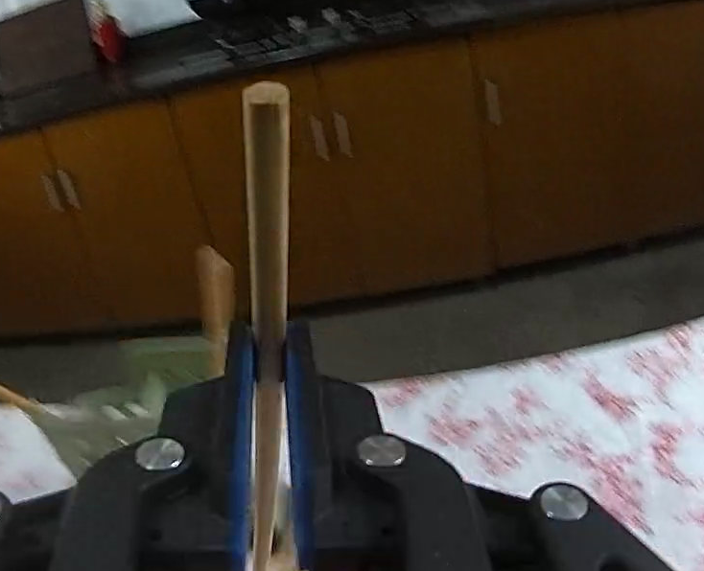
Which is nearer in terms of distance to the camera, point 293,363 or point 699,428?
point 293,363

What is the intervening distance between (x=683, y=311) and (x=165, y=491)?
1.581m

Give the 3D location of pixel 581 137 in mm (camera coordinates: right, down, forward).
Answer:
(605, -360, 1414)

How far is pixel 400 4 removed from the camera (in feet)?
4.789

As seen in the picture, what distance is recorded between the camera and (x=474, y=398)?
1.538 feet

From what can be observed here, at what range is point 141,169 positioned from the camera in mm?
1434

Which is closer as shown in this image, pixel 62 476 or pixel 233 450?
pixel 233 450

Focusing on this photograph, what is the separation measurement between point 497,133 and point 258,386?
4.582ft

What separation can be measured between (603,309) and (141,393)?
1368mm

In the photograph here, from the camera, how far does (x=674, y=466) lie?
1.196 feet

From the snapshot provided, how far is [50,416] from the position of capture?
0.302m

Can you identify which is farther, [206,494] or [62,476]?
[62,476]

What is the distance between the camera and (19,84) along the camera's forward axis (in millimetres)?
1750

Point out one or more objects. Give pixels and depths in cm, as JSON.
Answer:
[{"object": "holder", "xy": [147, 385], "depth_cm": 35.8}]

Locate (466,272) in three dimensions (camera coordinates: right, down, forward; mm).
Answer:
(319, -31, 1623)

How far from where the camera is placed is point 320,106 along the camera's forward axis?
53.67 inches

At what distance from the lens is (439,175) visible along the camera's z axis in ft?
4.802

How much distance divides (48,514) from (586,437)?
41.1 cm
